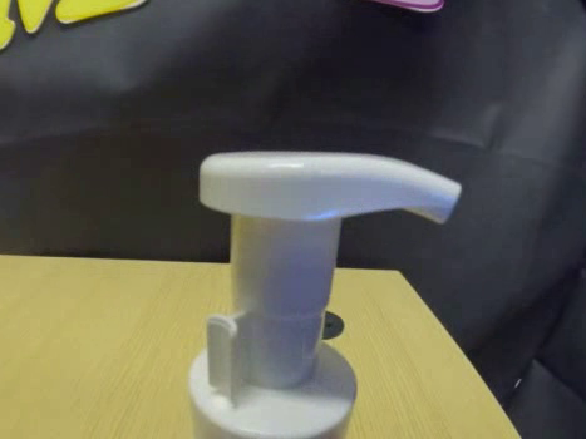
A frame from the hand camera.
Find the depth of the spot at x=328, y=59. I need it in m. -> about 0.515 m
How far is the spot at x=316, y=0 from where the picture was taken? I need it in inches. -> about 19.1 in
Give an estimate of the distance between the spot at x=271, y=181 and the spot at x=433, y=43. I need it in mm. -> about 559 mm
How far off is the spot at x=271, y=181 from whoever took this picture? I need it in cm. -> about 7.4 cm
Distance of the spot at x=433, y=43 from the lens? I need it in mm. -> about 512 mm
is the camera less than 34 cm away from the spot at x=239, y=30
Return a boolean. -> false
